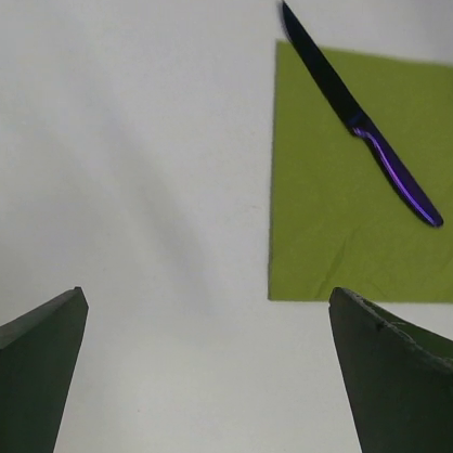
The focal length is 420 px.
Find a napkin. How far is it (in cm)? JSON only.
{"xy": [343, 230], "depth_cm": 32.4}
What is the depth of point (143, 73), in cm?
29.7
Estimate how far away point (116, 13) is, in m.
0.294
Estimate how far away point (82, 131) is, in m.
0.288
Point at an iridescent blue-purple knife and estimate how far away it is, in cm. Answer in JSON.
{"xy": [348, 109], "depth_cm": 32.6}
